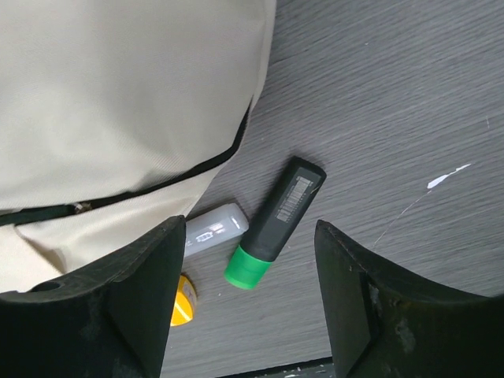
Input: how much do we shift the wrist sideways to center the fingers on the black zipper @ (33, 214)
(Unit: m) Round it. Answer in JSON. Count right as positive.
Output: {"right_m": -0.11}
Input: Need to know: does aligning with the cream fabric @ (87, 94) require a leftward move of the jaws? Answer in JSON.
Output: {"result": true}
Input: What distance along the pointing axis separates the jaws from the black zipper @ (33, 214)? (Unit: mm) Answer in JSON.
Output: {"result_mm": 21}
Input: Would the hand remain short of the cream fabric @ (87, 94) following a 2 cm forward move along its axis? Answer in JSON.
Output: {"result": true}
